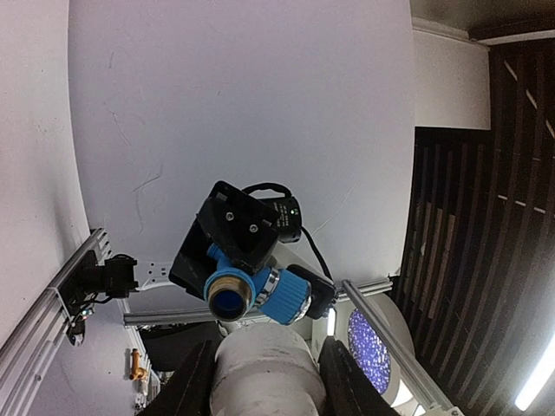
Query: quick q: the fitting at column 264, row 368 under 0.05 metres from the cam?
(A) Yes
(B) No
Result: (B)
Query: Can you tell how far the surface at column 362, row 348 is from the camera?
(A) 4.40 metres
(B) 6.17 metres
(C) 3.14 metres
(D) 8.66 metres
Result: (C)
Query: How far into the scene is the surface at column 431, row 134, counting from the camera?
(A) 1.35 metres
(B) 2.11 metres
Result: (B)
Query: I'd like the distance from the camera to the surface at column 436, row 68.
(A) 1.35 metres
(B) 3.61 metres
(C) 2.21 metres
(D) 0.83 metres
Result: (A)
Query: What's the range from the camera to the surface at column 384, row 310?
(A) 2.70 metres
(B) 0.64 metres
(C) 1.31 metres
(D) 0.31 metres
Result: (A)
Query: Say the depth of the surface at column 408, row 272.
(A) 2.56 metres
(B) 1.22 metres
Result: (A)
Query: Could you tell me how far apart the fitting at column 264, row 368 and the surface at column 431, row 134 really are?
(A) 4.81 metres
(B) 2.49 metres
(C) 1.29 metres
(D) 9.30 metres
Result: (B)
